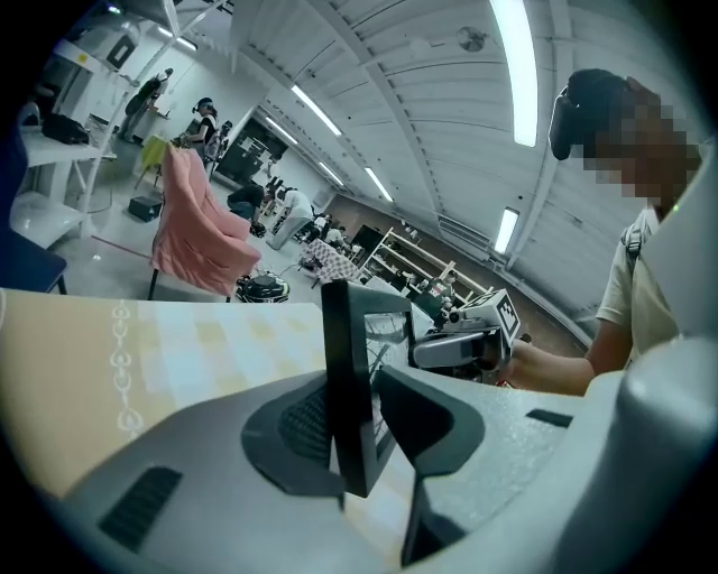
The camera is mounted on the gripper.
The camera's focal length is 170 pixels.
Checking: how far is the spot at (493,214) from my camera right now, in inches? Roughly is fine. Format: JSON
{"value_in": 99}
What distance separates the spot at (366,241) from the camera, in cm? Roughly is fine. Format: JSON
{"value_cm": 502}
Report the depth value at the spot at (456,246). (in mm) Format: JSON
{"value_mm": 4229}
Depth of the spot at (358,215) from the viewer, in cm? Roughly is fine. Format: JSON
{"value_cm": 533}
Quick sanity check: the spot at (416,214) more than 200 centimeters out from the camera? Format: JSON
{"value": true}
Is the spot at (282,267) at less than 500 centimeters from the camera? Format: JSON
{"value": true}
